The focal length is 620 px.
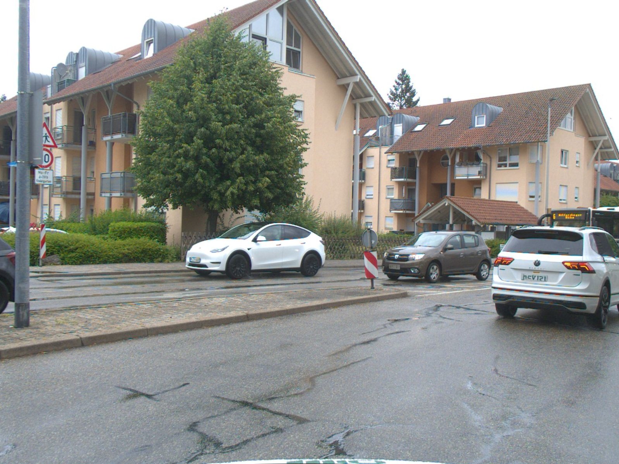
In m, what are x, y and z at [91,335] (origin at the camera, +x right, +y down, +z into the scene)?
(-2.63, 1.20, 7.52)

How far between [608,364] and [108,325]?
637cm

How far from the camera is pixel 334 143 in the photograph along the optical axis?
35.7m

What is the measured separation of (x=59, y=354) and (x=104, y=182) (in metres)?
26.8

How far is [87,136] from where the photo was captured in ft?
116

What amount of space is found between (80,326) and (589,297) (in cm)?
760

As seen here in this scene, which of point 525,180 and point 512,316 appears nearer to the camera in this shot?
point 512,316

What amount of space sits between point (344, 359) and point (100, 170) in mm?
31806

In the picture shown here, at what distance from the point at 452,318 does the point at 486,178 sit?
1658 inches

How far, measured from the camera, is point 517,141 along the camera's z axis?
48285mm

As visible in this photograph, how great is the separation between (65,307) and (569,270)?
26.0ft

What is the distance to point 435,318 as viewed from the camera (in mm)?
10999

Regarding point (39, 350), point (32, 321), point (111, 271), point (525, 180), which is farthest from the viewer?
point (525, 180)

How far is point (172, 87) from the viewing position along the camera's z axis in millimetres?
24046

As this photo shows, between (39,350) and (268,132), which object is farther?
(268,132)

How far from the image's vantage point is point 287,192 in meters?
24.3

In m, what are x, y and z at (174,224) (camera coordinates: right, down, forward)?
(-6.18, -0.35, 28.53)

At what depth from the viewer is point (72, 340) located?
7.29 meters

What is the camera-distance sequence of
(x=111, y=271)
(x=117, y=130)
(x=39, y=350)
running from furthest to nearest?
(x=117, y=130) > (x=111, y=271) > (x=39, y=350)

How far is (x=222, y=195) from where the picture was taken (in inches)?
924

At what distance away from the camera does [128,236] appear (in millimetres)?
23047

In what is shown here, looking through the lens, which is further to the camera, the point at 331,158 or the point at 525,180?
the point at 525,180

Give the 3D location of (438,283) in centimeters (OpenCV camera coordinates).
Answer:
(376, 144, 1828)
